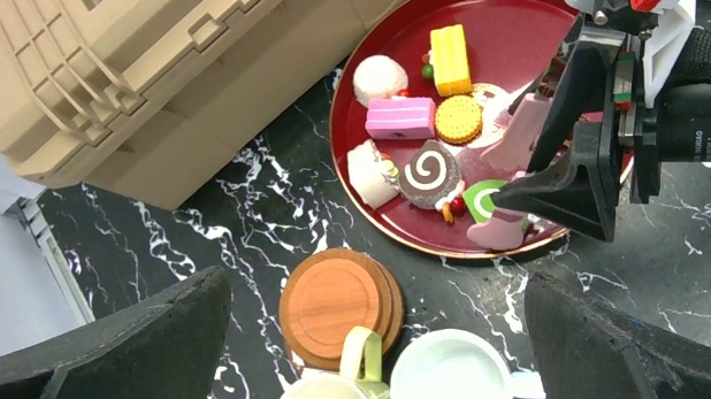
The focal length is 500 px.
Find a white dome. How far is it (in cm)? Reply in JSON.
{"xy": [379, 78], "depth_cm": 51.1}
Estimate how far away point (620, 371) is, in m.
0.089
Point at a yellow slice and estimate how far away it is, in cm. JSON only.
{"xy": [451, 59], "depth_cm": 49.1}
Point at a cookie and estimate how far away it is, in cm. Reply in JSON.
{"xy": [459, 119], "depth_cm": 48.9}
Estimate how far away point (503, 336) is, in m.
0.439
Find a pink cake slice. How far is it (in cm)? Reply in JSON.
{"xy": [400, 119], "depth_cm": 49.0}
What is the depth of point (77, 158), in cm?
40.5
